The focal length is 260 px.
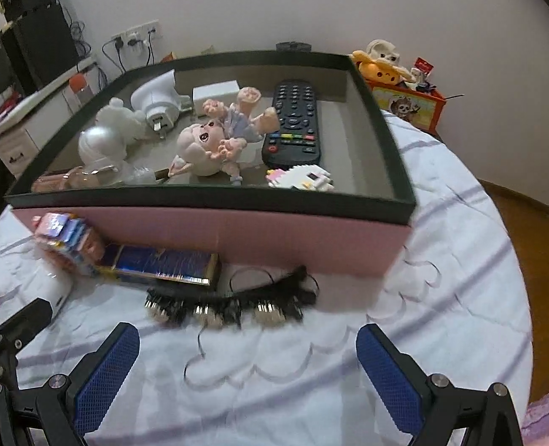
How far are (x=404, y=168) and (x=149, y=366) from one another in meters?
0.166

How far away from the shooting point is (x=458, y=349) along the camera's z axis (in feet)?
0.363

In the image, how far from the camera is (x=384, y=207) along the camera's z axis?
4.09 inches

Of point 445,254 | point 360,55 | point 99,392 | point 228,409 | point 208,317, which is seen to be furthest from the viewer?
point 360,55

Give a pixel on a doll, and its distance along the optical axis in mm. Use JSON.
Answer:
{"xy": [209, 145], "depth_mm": 166}

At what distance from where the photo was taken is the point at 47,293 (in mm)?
118

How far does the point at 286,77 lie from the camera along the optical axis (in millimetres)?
270

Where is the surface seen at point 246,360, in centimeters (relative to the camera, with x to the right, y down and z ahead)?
(-1.3, 6.7, 11.5)

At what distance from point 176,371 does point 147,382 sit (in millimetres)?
18

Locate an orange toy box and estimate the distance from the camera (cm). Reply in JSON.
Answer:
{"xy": [407, 103], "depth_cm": 76.8}

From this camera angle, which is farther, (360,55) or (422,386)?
(360,55)

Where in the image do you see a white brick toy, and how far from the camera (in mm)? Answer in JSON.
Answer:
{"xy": [302, 177], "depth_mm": 151}

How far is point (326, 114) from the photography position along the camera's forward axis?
0.252 meters

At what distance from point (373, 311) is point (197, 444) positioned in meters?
0.115

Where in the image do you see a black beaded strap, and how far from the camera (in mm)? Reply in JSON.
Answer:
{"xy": [230, 305], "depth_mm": 128}

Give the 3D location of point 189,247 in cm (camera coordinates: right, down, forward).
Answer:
(-4.8, 1.3, 14.0)

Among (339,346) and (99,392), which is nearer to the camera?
(99,392)

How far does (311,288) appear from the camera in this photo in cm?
13.9

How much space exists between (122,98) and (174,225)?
10.21 inches

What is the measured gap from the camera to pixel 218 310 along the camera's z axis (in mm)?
127

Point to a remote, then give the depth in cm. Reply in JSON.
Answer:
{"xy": [293, 124], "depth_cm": 21.1}

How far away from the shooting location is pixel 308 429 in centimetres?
9.2
